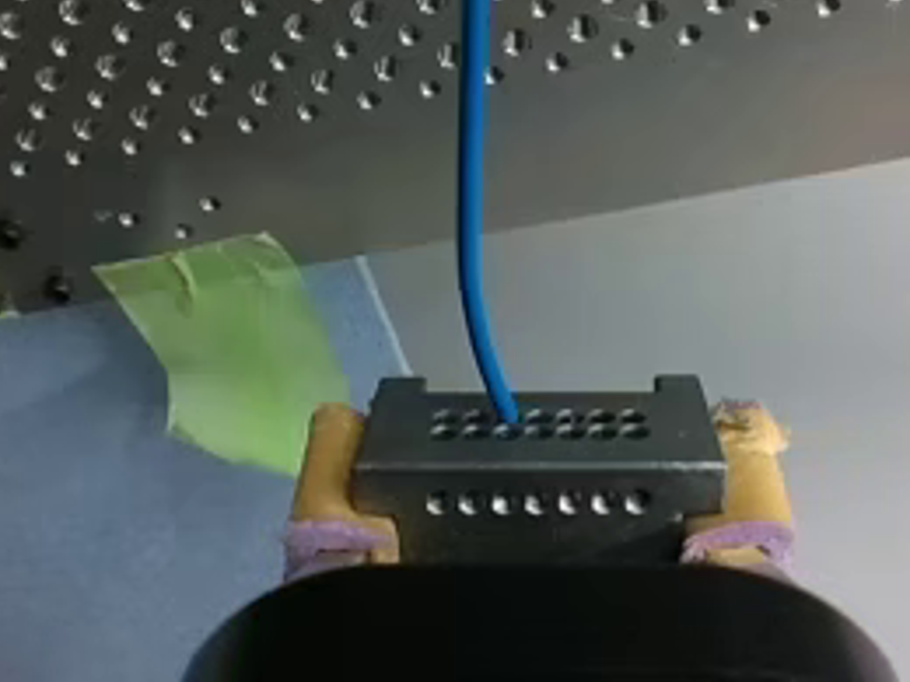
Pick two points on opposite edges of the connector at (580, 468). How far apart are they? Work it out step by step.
Actual size ≈ 4.0 cm
Opposite edges: (351, 472), (722, 467)
Apparent size = √((722 − 351)² + (472 − 467)²) = 371 px
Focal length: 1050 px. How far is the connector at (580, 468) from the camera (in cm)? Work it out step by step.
Depth = focal length × actual size ÷ apparent size = 1050 × 4.0 ÷ 371 = 11.3 cm
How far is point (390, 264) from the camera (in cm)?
41.4
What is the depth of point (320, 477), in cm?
11.9
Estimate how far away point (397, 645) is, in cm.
7.8
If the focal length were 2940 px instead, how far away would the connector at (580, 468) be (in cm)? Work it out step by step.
Depth = focal length × actual size ÷ apparent size = 2940 × 4.0 ÷ 371 = 31.7 cm
